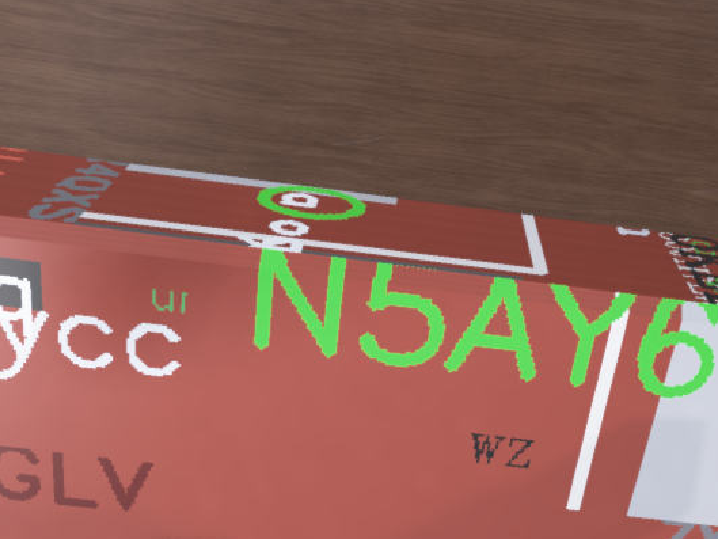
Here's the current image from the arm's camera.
I'd like the distance from the camera to the spot at [610, 474].
127 mm.
Which one is more in the foreground, the spot at [440, 105] or the spot at [103, 182]?
The spot at [103, 182].
what depth is the spot at [654, 498] at
129 mm.
The spot at [69, 378] is how far from the camera?
127 mm.
Any idea how far the spot at [610, 474] is from the spot at [122, 217]?
75 mm.
How far from the camera would you say the spot at [122, 217] is?
123 mm.
How far off is the spot at [413, 114] from whoever took this picture?
870 mm.
